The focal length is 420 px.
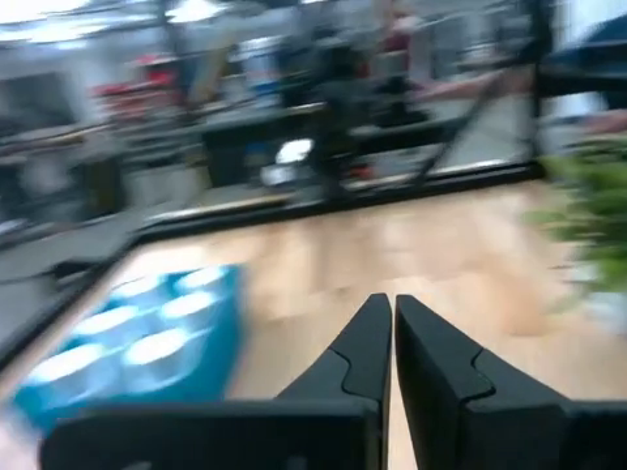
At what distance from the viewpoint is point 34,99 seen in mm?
3218

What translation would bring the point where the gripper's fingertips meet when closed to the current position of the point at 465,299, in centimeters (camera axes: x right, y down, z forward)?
(13.2, 4.4, 30.2)

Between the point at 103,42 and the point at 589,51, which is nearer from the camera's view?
the point at 589,51

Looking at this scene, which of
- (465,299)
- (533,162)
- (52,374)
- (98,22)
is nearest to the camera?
(52,374)

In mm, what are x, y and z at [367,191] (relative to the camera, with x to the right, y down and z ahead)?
(94, -75, 722)

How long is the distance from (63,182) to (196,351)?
3.56 meters

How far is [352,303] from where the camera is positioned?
17.56 inches

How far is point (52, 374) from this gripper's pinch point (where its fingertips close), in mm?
277

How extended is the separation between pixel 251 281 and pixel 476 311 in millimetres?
284

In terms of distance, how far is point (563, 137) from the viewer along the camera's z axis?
0.69 meters

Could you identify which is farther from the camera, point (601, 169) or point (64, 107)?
point (64, 107)

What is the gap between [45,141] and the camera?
3.29 meters

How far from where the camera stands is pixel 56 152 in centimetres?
332.4

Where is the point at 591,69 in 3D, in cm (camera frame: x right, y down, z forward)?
(61.5, -36.7, 87.9)

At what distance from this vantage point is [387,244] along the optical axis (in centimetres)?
56.8

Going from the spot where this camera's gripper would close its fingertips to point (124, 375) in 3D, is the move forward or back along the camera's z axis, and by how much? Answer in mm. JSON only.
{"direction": "forward", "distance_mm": 193}

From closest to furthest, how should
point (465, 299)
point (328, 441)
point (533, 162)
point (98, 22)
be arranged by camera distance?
point (328, 441)
point (465, 299)
point (533, 162)
point (98, 22)

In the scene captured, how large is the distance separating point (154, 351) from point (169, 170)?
11.254ft

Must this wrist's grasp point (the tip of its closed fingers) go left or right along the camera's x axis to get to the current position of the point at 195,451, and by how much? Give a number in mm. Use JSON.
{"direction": "left", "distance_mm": 31}

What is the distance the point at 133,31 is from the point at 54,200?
1388 millimetres

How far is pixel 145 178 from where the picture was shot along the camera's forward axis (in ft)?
11.46

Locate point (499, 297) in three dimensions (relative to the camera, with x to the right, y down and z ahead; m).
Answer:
(0.184, 0.061, 0.402)

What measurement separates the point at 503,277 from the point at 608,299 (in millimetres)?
121

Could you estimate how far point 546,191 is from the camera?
2.088 ft

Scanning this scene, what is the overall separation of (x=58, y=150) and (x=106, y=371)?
11.672 ft

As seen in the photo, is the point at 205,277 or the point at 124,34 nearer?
the point at 205,277

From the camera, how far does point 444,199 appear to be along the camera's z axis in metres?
0.69
